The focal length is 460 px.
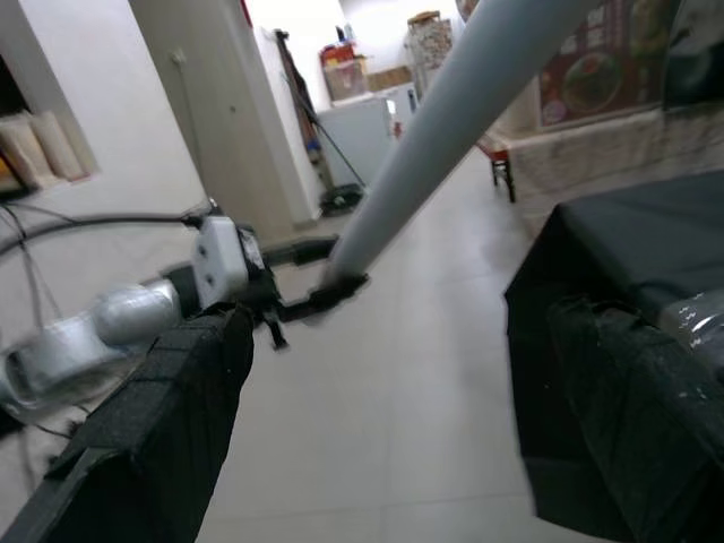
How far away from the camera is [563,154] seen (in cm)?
74.9

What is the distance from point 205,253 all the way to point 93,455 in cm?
24.4

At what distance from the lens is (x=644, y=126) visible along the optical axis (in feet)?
2.371

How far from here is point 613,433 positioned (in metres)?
0.078

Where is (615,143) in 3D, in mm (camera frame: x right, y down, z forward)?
(407, -196, 735)

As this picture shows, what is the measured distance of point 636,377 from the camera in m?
0.071

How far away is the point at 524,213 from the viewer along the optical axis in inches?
30.97

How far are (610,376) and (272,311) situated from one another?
23.7cm

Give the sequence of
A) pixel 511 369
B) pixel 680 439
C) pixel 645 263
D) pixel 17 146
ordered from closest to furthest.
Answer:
1. pixel 680 439
2. pixel 645 263
3. pixel 511 369
4. pixel 17 146

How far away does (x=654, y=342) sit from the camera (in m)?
0.075

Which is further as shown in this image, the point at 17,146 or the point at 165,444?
the point at 17,146

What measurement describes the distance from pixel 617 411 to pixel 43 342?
33.4cm

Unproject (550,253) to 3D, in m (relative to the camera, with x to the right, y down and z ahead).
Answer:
(0.191, -0.011, 0.468)

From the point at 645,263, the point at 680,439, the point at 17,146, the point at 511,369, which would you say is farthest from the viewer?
the point at 17,146

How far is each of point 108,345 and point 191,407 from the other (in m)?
0.266

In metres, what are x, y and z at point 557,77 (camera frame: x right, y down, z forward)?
(0.315, -0.305, 0.743)

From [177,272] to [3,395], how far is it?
0.128 m

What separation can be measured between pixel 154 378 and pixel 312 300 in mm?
247

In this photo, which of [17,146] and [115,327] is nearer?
[115,327]

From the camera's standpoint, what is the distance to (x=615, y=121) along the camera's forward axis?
2.426 ft

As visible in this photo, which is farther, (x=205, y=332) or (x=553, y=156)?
(x=553, y=156)

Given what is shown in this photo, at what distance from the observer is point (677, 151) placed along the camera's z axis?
726 mm

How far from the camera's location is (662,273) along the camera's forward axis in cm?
26.5
